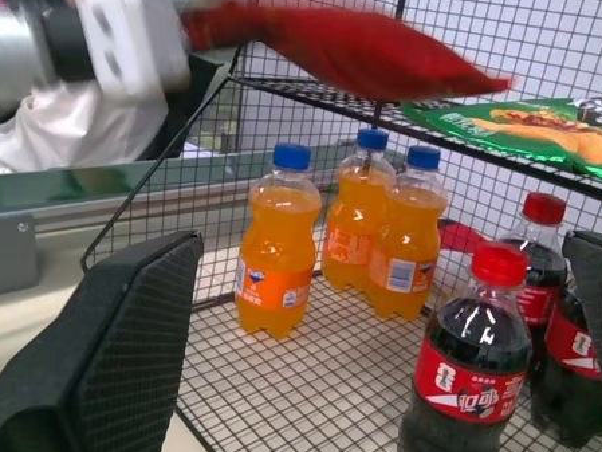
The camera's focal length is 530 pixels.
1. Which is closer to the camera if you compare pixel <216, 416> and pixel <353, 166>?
pixel <216, 416>
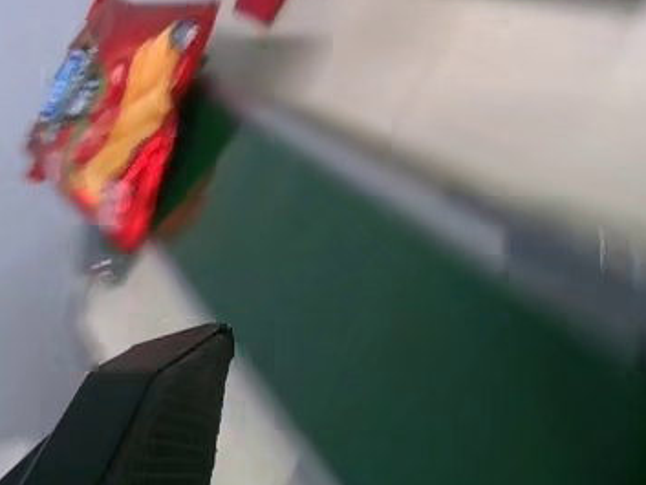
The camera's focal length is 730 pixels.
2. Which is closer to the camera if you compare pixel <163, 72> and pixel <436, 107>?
pixel <436, 107>
